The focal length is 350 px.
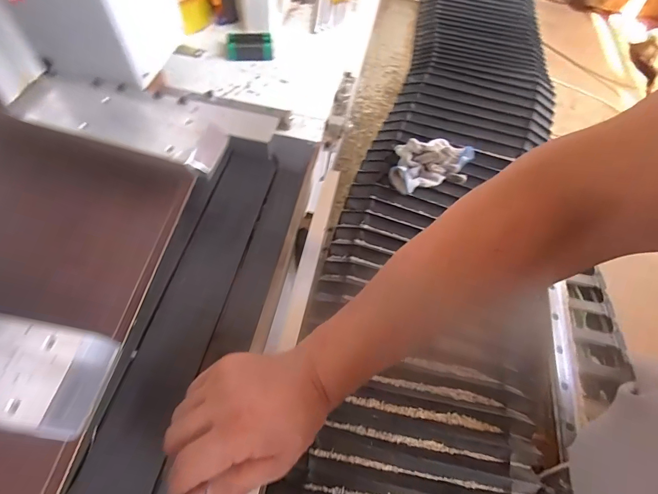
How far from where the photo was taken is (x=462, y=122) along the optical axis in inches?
31.94

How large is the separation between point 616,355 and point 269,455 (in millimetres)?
887

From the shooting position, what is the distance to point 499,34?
101.9cm

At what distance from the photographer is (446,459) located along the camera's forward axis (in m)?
0.49

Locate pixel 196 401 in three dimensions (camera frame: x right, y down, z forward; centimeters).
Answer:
(-9.9, 11.6, 26.5)

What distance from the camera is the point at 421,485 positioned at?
0.47 m

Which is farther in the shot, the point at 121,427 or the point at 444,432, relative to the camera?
the point at 444,432

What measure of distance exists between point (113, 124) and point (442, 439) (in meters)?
0.57

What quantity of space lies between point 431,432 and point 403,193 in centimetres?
41.8

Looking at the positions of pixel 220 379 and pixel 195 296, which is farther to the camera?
pixel 195 296

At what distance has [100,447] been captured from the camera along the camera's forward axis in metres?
0.32

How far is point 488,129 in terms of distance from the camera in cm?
80.2

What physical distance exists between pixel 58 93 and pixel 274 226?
0.28m

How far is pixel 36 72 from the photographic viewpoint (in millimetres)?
371

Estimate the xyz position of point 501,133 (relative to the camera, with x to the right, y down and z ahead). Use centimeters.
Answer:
(38.9, -25.6, 79.7)

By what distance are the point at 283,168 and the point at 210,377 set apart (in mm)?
310

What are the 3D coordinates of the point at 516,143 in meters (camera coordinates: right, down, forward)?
(0.412, -0.226, 0.775)

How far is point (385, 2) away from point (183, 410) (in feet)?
5.04

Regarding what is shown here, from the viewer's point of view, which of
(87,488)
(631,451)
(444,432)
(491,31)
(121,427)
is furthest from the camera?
(491,31)

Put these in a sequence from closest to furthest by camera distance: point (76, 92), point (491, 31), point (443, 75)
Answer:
point (76, 92) → point (443, 75) → point (491, 31)

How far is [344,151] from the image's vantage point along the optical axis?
0.97 metres

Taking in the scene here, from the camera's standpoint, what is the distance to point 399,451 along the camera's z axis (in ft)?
1.61

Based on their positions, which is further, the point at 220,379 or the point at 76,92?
the point at 76,92
